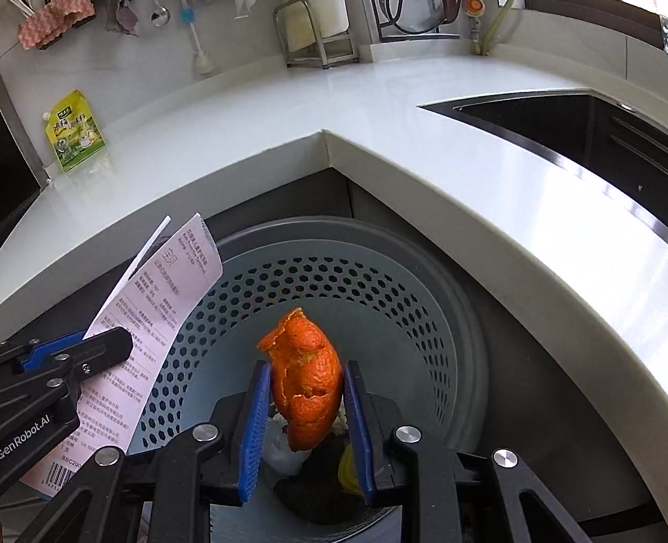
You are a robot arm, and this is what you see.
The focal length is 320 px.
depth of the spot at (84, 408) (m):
0.11
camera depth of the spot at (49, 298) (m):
0.21
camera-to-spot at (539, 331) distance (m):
0.12
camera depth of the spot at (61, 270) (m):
0.20
